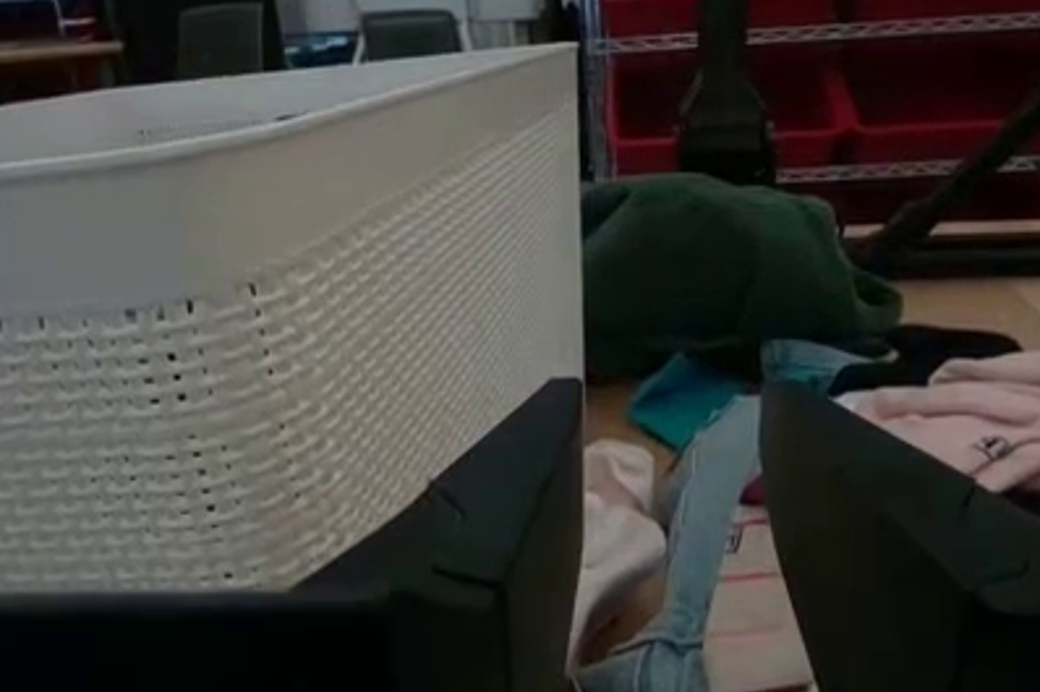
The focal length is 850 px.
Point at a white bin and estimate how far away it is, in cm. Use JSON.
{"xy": [165, 309], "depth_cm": 13.8}
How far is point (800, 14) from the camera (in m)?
2.141
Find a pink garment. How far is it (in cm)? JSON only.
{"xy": [1020, 419], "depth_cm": 23.3}
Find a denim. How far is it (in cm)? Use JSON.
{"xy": [641, 685], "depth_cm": 25.0}
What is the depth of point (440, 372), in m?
0.225
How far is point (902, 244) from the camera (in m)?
0.744
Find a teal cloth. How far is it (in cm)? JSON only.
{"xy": [717, 270], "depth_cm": 52.9}
